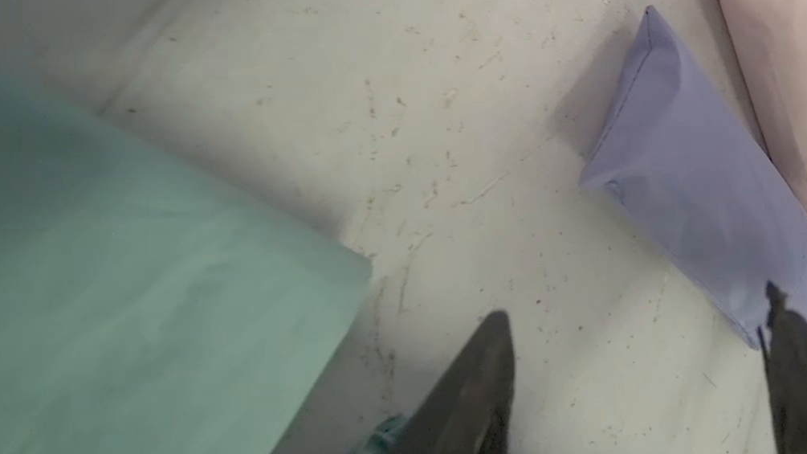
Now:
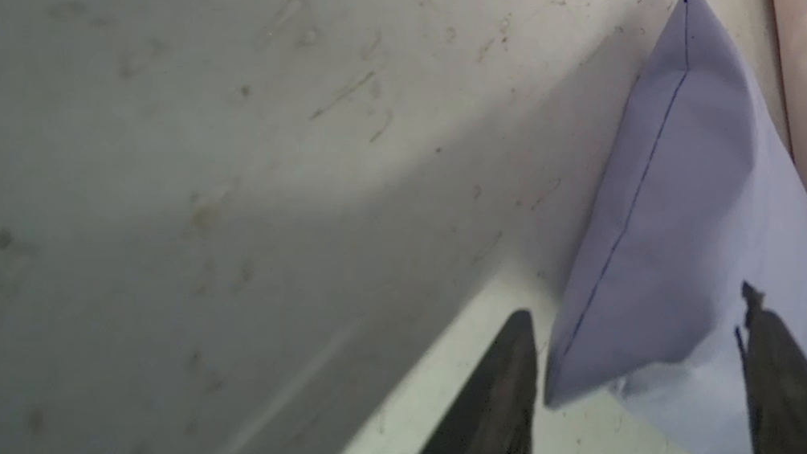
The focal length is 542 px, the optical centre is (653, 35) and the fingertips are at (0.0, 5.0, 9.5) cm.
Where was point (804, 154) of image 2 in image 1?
[762, 115]
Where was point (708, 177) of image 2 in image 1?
[656, 96]
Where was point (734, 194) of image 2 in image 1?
[668, 103]
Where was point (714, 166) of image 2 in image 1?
[659, 91]
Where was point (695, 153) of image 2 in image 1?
[651, 86]
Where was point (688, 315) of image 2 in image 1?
[636, 148]
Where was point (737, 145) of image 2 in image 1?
[672, 80]
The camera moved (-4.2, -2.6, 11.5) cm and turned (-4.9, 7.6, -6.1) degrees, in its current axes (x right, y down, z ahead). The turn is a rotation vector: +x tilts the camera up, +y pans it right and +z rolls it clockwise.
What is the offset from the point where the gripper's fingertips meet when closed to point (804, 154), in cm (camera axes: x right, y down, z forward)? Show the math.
Same point in image 1: (762, 115)
Lens distortion: small
Corrected for the turn = (762, 115) rotated by (4.9, -7.6, 6.1) degrees = (682, 74)
Disparity in x = 682 − 804 = -122 px
Pixels from centre = 682 − 653 = 29 px
Depth = (focal length × move right − pixels from centre × move ahead) ÷ disparity = (542 × (-4.2) − 29 × 11.5) ÷ (-122) = (-2276.4 − 333.5) ÷ (-122) = -2609.9 ÷ (-122) = 21.4 cm
Right of the camera ≈ 6.0 cm
Down from the camera ≈ 4.4 cm
Offset = (right, down, depth) − fingertips = (6.0, 4.4, 21.4) − (0.0, 5.0, 9.5) = (6.0, -0.6, 11.9) cm
Between the fingers? no
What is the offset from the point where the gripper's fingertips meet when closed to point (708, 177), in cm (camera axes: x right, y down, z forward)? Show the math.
Same point in image 1: (656, 96)
Lens distortion: small
Corrected for the turn = (656, 96) rotated by (4.9, -7.6, 6.1) degrees = (580, 46)
Disparity in y = 46 − 177 = -131 px
Pixels from centre = 46 − 35 = 11 px
Depth = (focal length × move down − pixels from centre × move ahead) ÷ disparity = (542 × (-2.6) − 11 × 11.5) ÷ (-131) = (-1409.2 − 126.5) ÷ (-131) = -1535.7 ÷ (-131) = 11.7 cm
Right of the camera ≈ 1.2 cm
Down from the camera ≈ 2.9 cm
Offset = (right, down, depth) − fingertips = (1.2, 2.9, 11.7) − (0.0, 5.0, 9.5) = (1.2, -2.1, 2.2) cm
Between the fingers? no
